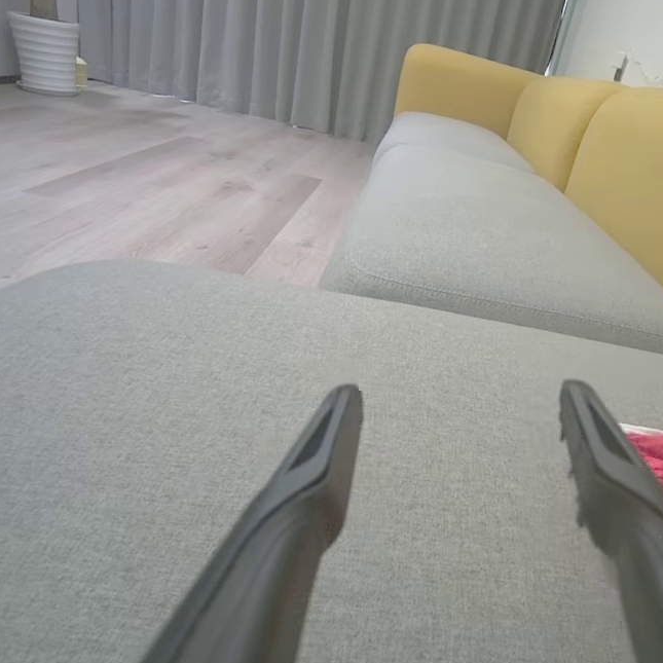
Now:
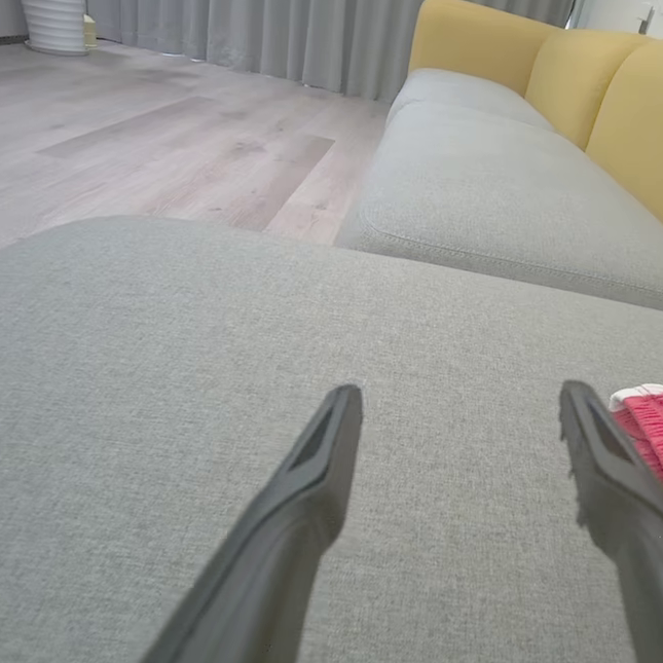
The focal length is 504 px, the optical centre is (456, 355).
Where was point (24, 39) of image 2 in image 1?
[15, 79]
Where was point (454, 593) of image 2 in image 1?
[430, 630]
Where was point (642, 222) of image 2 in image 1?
[618, 262]
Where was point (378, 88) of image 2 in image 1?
[365, 129]
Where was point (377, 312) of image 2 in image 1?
[359, 356]
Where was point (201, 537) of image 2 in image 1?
[186, 578]
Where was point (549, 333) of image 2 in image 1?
[525, 374]
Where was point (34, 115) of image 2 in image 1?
[23, 154]
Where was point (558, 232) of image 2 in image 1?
[536, 273]
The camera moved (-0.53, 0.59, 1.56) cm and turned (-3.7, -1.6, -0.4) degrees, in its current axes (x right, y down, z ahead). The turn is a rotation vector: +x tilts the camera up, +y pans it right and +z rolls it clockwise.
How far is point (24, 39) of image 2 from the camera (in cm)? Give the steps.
Same point in image 1: (15, 79)
Lens distortion: too large to triangulate
Depth by eye ≈ 255.2 cm
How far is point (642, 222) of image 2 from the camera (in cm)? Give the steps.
Same point in image 1: (618, 262)
Lens distortion: small
With the camera's turn undone = (618, 262) rotated by (3.7, 1.6, 0.4) degrees = (637, 228)
Parallax in y = 228 - 222 = 6 px, too small to triangulate
Depth by eye ≈ 84.8 cm
